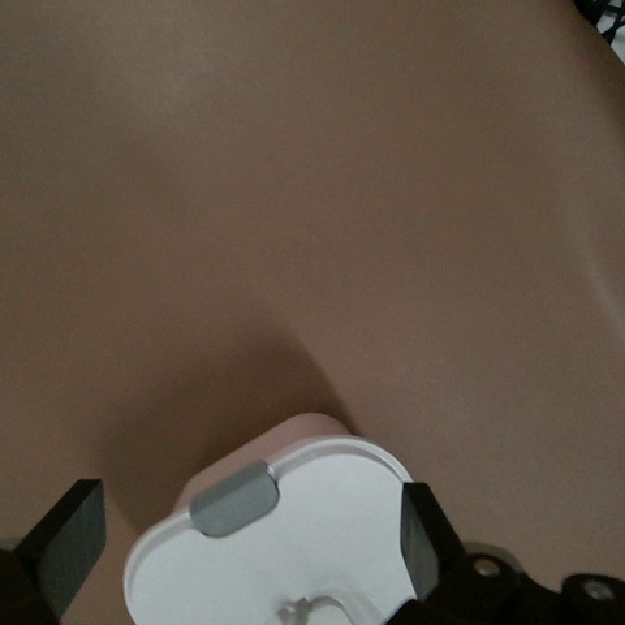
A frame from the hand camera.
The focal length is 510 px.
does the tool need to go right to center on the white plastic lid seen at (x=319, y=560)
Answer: yes
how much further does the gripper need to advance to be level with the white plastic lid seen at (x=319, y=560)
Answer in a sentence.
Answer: Ignoring sideways offset, the white plastic lid seen at (x=319, y=560) is ahead of the fingertips along the gripper's axis by 20.3 cm.
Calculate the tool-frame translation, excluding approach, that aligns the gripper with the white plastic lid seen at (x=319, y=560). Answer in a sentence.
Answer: The in-plane displacement from the gripper axis to the white plastic lid seen at (x=319, y=560) amounts to 3.7 cm to the right and 13.9 cm down.
